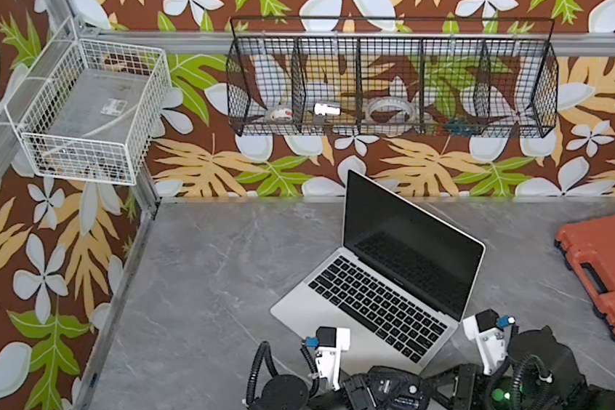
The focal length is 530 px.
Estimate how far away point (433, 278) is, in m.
1.093
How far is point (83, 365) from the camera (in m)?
1.013
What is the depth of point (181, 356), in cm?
98.9
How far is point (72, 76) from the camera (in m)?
0.904
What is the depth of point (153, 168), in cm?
119.6
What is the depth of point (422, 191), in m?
1.254
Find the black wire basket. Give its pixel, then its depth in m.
(315, 76), 0.986 m
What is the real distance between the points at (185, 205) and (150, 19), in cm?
43.0
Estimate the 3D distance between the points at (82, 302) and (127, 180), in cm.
31.8
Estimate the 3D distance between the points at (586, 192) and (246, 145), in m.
0.786
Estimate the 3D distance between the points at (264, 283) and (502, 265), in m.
0.495
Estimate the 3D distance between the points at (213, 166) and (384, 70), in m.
0.462
